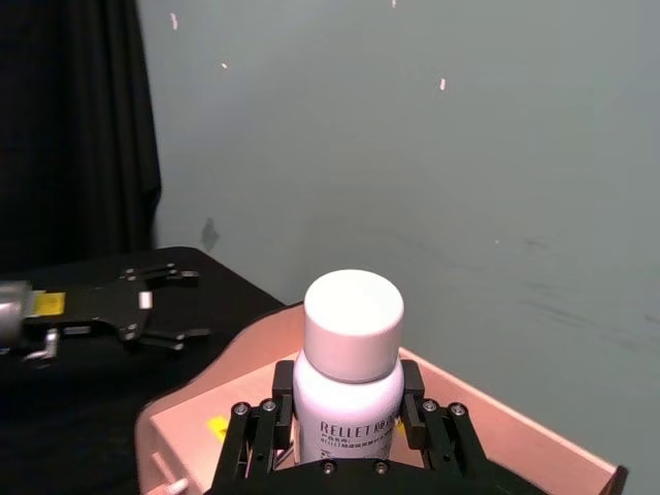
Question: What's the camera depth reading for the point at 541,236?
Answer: 39.1 cm

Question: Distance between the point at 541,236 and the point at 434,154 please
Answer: 14.5 cm

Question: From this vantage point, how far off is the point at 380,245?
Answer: 53.7 cm

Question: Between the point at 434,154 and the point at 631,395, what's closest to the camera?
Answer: the point at 631,395

